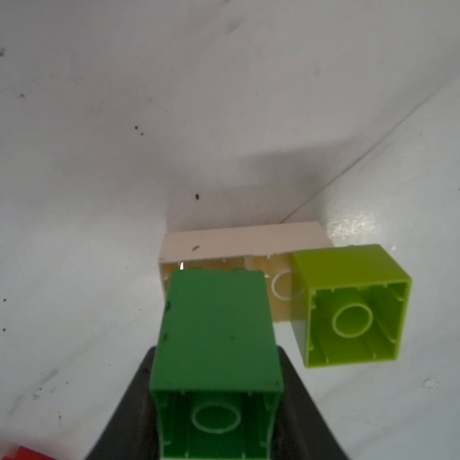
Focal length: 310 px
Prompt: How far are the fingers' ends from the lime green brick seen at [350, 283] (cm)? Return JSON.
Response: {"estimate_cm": 4.8}

